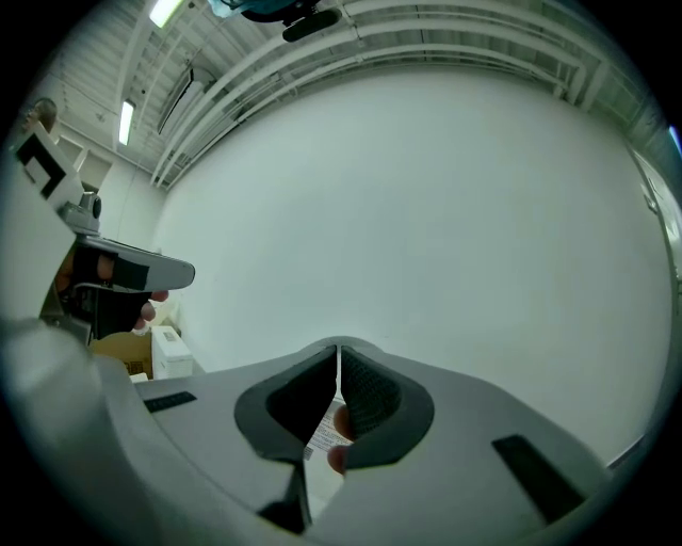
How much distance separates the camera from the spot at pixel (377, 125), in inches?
About 20.6 in.
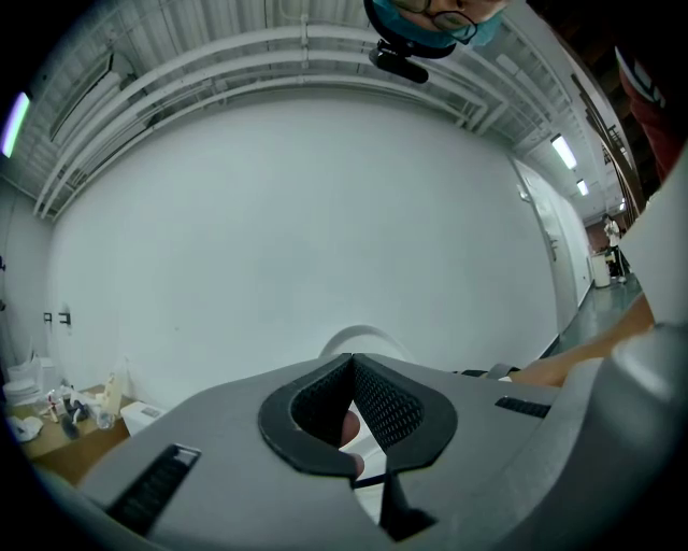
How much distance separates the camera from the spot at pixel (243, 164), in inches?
About 25.3 in.
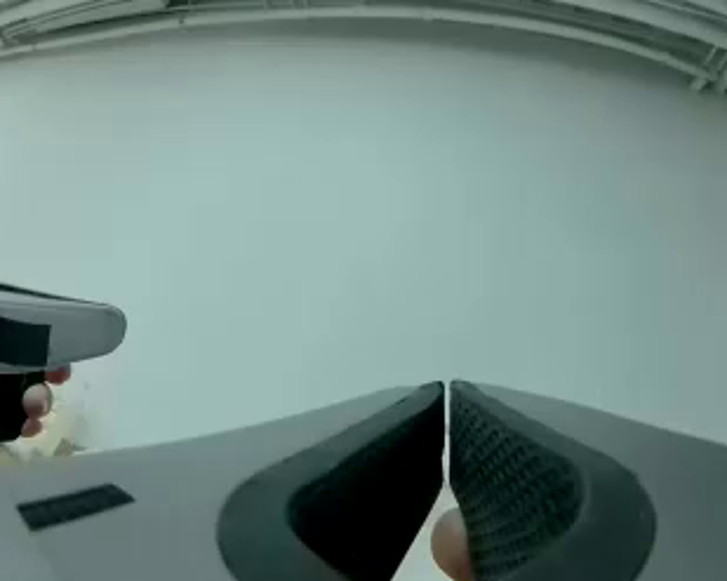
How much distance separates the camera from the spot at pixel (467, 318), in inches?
About 41.9 in.
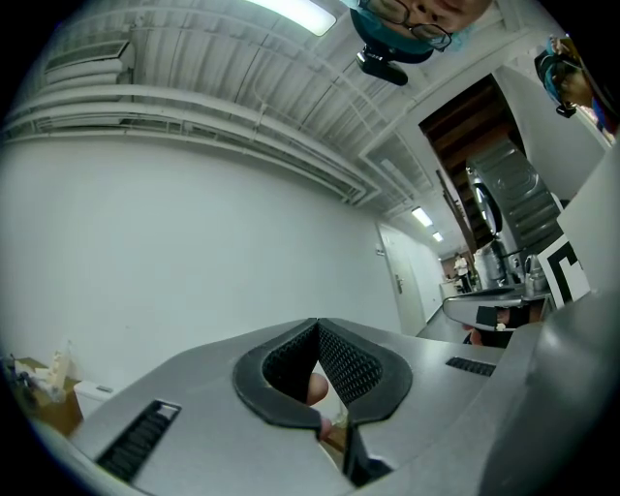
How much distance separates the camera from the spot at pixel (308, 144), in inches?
About 47.8 in.
